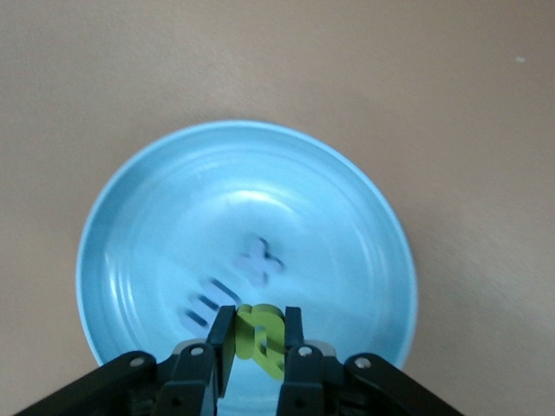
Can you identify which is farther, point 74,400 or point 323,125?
point 323,125

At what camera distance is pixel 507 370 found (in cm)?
20.7

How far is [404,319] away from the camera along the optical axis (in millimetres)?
190

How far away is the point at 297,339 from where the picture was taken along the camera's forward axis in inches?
5.12

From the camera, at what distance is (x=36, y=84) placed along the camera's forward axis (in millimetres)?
215

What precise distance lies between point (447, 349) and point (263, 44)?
8.62 inches

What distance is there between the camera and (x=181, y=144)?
19.0cm

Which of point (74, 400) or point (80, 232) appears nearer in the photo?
point (74, 400)

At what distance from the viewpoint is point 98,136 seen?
0.215m

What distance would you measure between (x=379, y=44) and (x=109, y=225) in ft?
0.627

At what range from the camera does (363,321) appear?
7.98 inches

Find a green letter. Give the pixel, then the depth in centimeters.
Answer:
[260,336], 14.2 centimeters

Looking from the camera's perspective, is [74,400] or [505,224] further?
[505,224]

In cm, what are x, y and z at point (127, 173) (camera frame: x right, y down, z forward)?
(-8.7, -2.1, 18.9)

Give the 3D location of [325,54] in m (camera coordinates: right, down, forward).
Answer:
(0.027, -0.093, 0.196)

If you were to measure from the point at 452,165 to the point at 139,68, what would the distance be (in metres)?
0.199

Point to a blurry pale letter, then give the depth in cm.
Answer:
(257, 260), 20.7 cm

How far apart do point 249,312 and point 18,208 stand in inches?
7.47

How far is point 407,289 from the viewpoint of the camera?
0.186 meters
